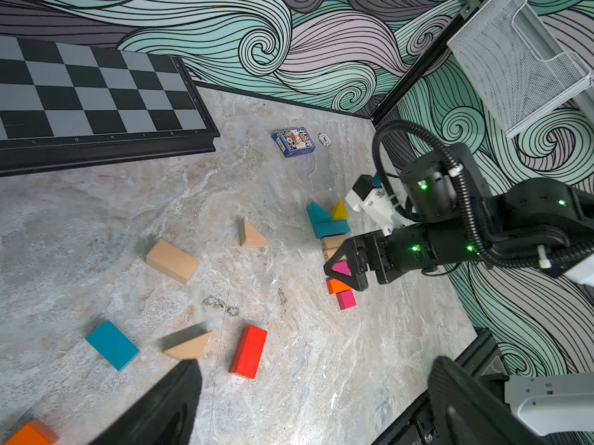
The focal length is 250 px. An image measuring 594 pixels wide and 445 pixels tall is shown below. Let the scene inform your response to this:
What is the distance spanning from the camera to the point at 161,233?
1.262 feet

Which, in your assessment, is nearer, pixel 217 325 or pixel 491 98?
pixel 217 325

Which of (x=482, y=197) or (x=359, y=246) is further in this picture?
(x=359, y=246)

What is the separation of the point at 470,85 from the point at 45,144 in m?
0.886

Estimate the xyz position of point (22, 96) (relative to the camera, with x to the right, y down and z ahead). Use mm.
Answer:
(-345, -149, 341)

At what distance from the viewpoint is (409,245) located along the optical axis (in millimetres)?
316

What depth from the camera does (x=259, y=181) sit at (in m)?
0.508

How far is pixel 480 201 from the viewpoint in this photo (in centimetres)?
24.5

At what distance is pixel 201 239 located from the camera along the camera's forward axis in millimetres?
407

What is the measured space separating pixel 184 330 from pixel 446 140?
79.0 cm

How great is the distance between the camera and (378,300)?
524 millimetres

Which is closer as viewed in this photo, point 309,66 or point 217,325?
point 217,325

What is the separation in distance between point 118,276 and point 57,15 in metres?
0.393

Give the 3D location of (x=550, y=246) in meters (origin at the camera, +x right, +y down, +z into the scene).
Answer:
(0.234, 0.021, 0.214)

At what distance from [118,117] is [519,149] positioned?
83.9 cm

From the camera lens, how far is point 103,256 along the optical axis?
13.39 inches

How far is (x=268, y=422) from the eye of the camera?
342mm
